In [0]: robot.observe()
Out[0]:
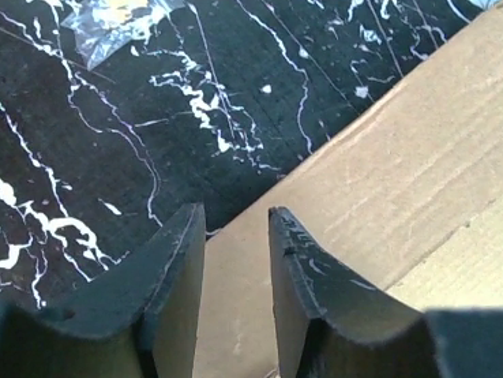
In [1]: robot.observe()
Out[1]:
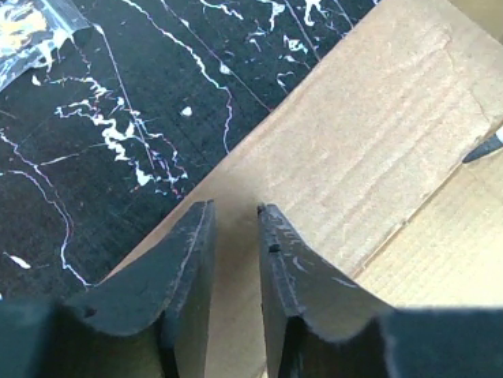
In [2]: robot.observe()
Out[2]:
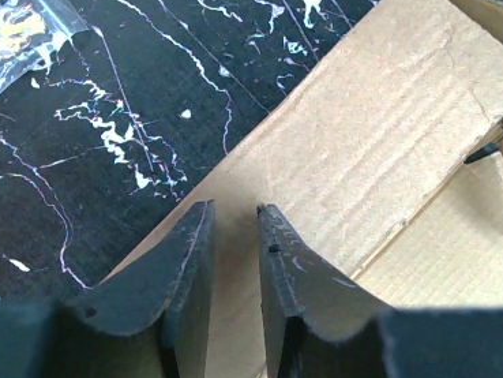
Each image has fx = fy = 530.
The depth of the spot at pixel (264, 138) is 16 centimeters.
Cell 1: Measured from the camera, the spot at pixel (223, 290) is 15 centimeters away.
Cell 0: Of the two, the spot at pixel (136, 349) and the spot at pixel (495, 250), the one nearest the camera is the spot at pixel (136, 349).
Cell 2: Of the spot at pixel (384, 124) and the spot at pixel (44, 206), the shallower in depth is the spot at pixel (384, 124).
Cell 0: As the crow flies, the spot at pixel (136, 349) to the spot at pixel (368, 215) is 12 centimeters.
